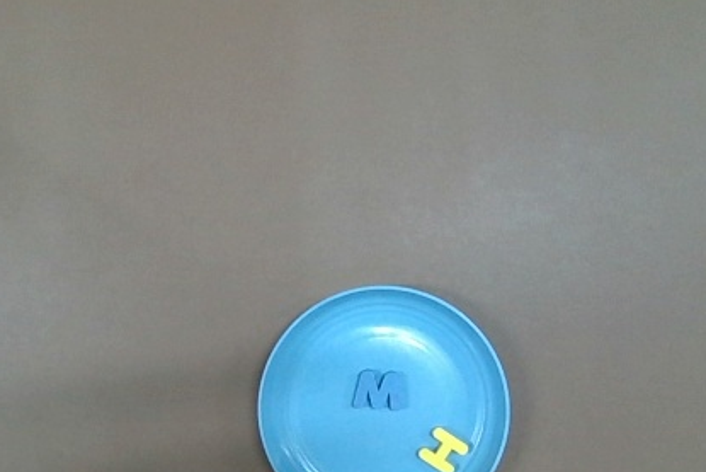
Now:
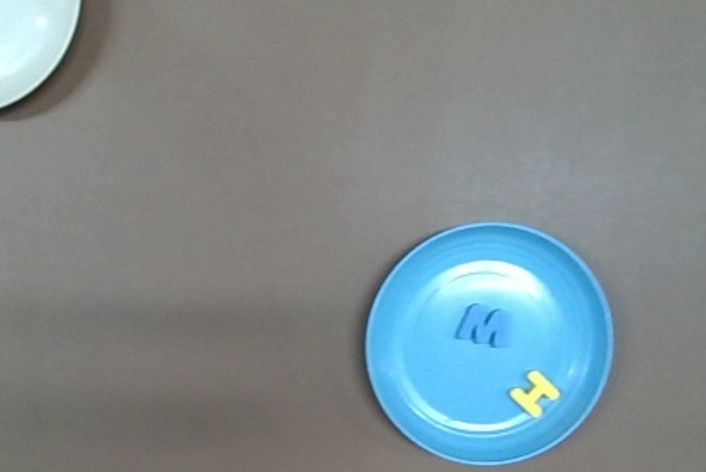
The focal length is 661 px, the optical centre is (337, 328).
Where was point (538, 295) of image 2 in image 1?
[429, 350]
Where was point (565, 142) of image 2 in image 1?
[426, 193]
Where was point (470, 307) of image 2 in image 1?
[361, 373]
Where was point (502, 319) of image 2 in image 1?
[395, 380]
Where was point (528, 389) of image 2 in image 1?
[435, 447]
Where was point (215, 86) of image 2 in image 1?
[80, 201]
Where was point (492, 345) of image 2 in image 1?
[390, 408]
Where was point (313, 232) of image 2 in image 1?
[196, 325]
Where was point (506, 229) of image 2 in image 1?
[378, 291]
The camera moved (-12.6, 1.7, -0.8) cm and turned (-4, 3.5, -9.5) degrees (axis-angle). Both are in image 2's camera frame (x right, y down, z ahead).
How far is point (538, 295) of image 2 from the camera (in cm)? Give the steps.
Same point in image 1: (429, 350)
Lens distortion: small
Without the rotation = (429, 350) rotated by (4, -3.5, 9.5) degrees = (387, 315)
Disparity in x = 387 - 538 = -151 px
Pixels from centre = 387 - 337 = 50 px
Depth = (focal length * move right - pixels from centre * move ahead) / disparity = (661 * (-12.6) - 50 * (-0.8)) / (-151) = (-8328.6 - (-40)) / (-151) = -8288.6 / (-151) = 54.9 cm
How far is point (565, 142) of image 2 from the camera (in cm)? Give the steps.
Same point in image 1: (426, 193)
Lens distortion: small
Without the rotation = (426, 193) rotated by (4, -3.5, 9.5) degrees = (411, 159)
Disparity in x = 411 - 565 = -154 px
Pixels from centre = 411 - 337 = 74 px
Depth = (focal length * move right - pixels from centre * move ahead) / disparity = (661 * (-12.6) - 74 * (-0.8)) / (-154) = (-8328.6 - (-59.2)) / (-154) = -8269.4 / (-154) = 53.7 cm
